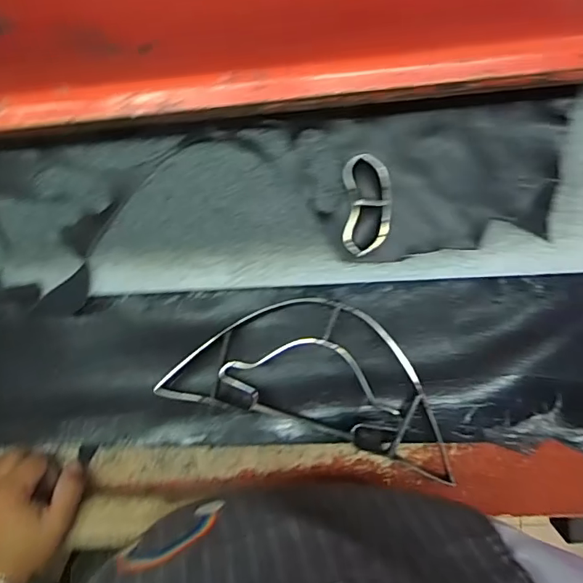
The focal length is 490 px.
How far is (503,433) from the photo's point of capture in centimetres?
43.2

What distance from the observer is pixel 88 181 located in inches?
17.31

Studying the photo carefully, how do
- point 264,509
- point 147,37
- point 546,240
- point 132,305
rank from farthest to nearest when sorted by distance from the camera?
point 132,305 → point 546,240 → point 147,37 → point 264,509

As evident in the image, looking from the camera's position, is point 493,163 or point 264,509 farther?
point 493,163

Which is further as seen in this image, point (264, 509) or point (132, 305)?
point (132, 305)

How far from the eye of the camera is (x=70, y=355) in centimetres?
47.9

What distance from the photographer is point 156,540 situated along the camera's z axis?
0.880ft

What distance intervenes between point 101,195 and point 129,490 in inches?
10.92

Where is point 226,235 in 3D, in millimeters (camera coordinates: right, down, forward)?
(-58, -50, 436)

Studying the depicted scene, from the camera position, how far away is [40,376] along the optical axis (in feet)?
1.584

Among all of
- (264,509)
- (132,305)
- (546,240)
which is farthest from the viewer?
(132,305)

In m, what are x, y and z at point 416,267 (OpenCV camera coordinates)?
(0.109, -0.021, 0.423)

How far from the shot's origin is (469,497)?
43.9cm

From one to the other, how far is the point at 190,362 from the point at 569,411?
0.338 meters

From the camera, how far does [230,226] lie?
1.426 feet

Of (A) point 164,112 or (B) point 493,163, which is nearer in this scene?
(A) point 164,112

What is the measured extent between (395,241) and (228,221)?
148mm

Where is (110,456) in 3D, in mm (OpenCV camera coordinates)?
(-173, 158, 467)

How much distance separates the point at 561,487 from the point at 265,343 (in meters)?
0.296

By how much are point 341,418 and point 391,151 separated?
0.239 m

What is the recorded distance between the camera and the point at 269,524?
25.8 centimetres

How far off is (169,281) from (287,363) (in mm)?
132

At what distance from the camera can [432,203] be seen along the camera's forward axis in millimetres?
417
